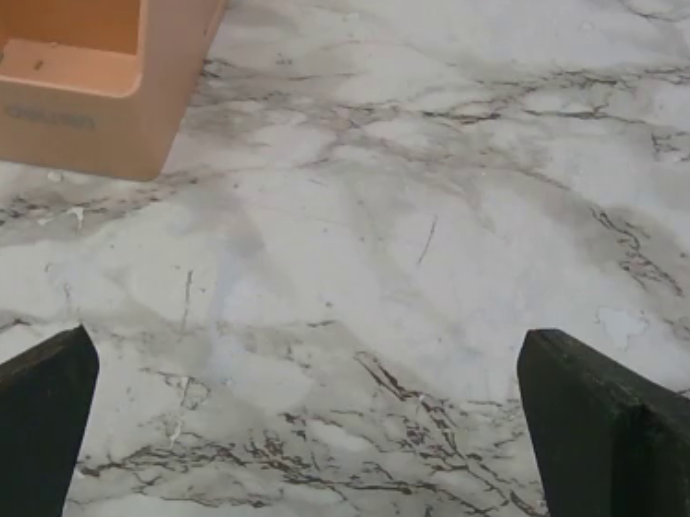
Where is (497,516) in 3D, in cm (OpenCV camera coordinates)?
(4.2, 7.1, 20.1)

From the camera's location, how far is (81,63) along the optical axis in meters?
0.286

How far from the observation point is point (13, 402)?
110mm

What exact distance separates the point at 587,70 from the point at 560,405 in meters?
0.213

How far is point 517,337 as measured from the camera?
0.232 meters

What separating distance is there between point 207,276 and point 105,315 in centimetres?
3.4

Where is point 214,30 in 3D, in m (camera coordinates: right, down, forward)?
(-0.054, -0.094, 0.297)

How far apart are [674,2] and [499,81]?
10.4cm

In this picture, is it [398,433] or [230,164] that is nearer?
[398,433]

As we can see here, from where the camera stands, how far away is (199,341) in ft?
0.741

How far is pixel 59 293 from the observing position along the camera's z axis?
233mm

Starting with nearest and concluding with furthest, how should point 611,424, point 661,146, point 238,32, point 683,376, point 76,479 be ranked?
point 611,424 → point 76,479 → point 683,376 → point 661,146 → point 238,32

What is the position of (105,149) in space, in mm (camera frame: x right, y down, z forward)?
(-82, -37, 247)

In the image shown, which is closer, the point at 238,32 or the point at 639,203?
the point at 639,203

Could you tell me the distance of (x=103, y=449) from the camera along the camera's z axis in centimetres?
20.6

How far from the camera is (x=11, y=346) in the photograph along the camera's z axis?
0.222 m

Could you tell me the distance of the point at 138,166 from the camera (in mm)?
252

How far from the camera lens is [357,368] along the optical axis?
8.79 inches

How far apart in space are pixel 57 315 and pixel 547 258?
0.162 meters

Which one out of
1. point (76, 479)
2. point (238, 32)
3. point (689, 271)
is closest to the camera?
point (76, 479)

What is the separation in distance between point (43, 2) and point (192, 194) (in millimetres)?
97

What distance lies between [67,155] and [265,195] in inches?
2.79

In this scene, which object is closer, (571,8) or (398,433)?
(398,433)
